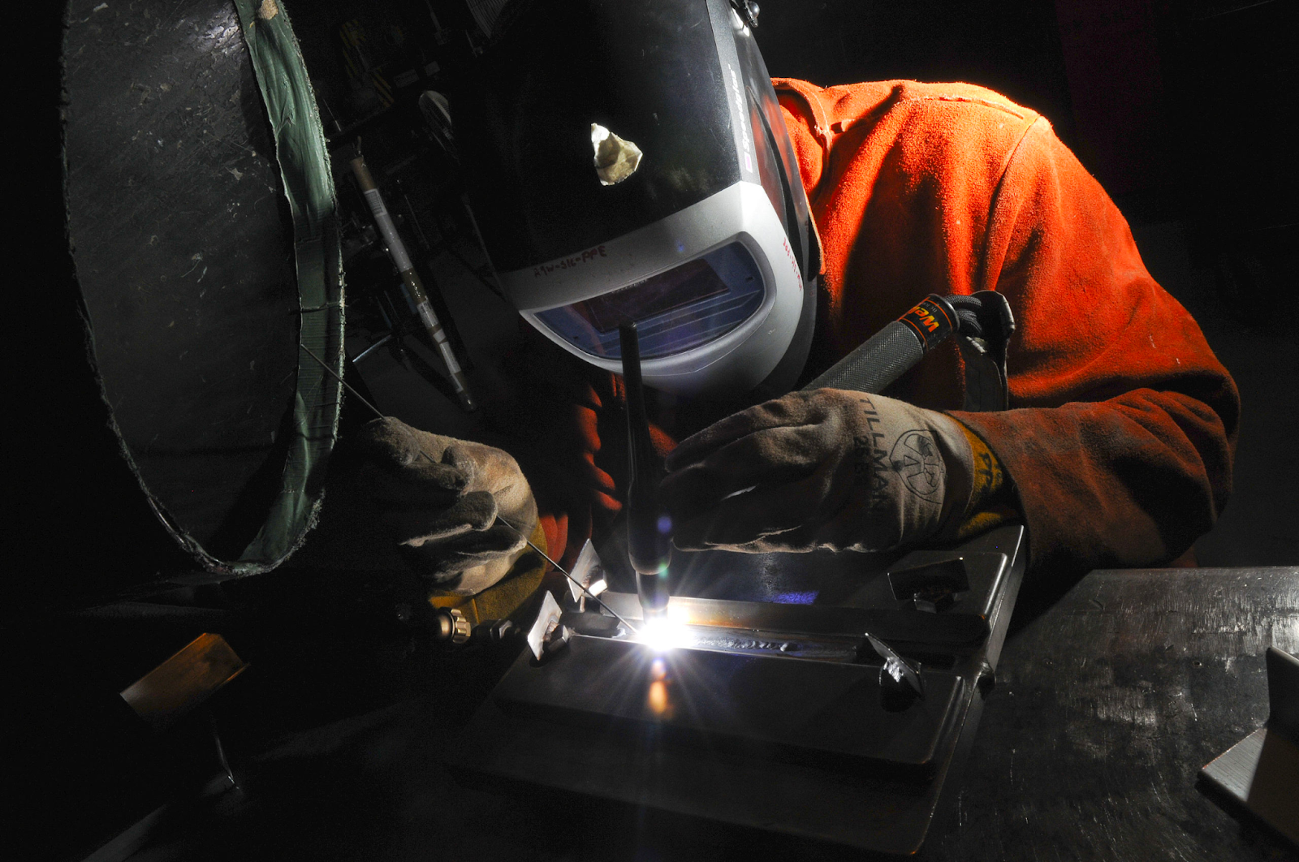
Operator: Between the orange leather welding jacket and the tig torch @ (844, 372), what's closest to the camera?
(1) the orange leather welding jacket (2) the tig torch
Robot: 2
Operator: Okay, and how long is the tig torch @ (844, 372)?
(1) 16 cm (2) 26 cm
Robot: 2
